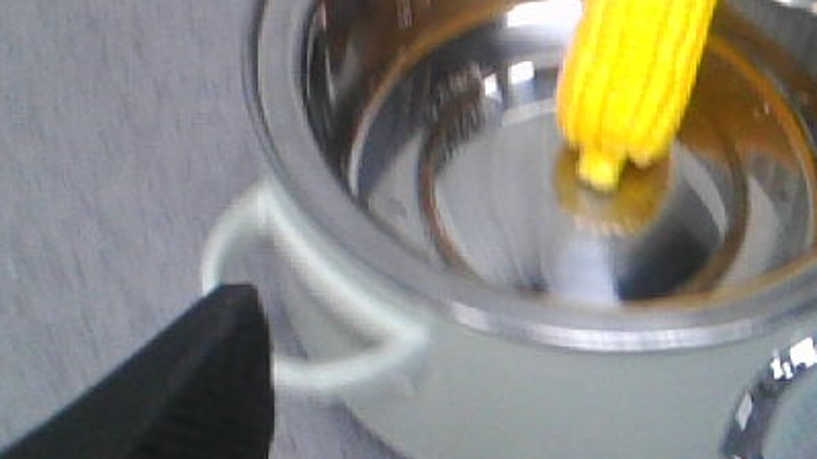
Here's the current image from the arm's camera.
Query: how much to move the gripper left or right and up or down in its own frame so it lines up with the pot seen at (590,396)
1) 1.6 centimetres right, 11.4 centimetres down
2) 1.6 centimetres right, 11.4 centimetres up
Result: 1
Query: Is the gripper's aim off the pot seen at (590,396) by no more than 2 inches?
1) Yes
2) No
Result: 2
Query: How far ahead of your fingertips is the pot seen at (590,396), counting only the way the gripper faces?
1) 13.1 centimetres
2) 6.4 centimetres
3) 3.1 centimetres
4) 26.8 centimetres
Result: 1
